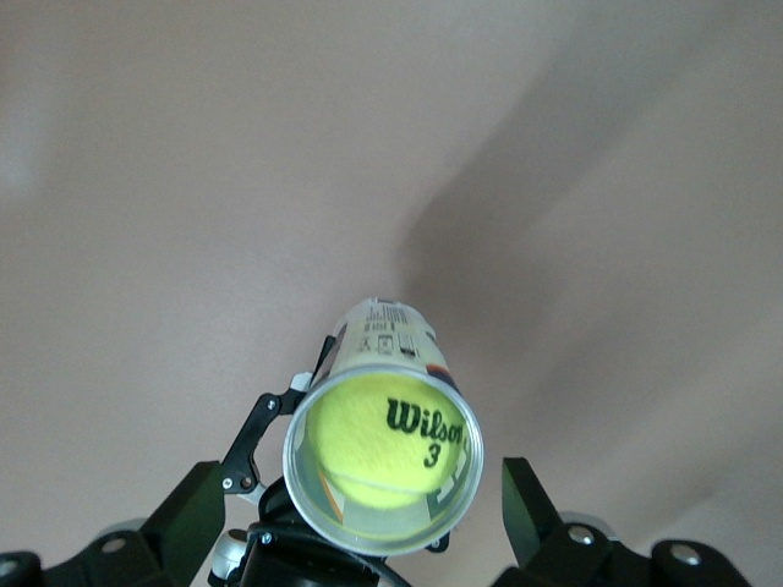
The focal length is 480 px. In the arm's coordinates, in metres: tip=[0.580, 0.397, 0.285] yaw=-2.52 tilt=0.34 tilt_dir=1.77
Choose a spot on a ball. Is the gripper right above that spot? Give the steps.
Ball: pixel (381, 448)
Going straight down, the gripper lands at: (378, 407)
Error right in the image ~ 0.001 m
Error up in the image ~ -0.016 m
Image right, in the arm's axes = (cos(yaw), sin(yaw)) = (cos(-2.52), sin(-2.52)) = (-0.813, -0.582)
Image up, in the arm's axes = (-sin(yaw), cos(yaw)) = (0.582, -0.813)
Move = error right * image right + error up * image up = 0.001 * (-0.813, -0.582) + (-0.016) * (0.582, -0.813) = (-0.010, 0.012) m
Goal = tip + move = (0.580, 0.397) + (-0.010, 0.012) = (0.570, 0.409) m
Distance to move = sqrt((-0.010)**2 + 0.012**2) = 0.016 m
Lined up (within 0.02 m)? 0.016 < 0.02, so yes
